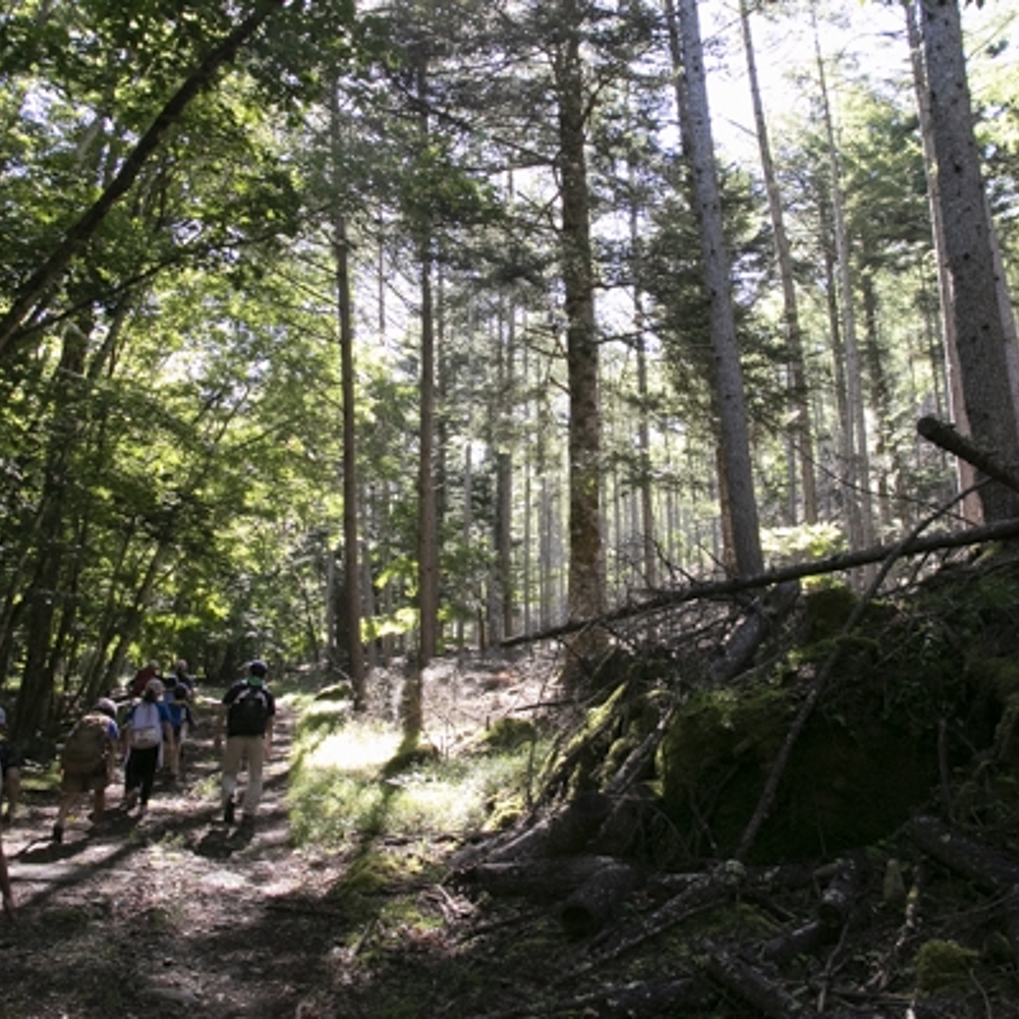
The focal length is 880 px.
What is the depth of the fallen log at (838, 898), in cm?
450.4
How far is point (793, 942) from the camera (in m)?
4.39
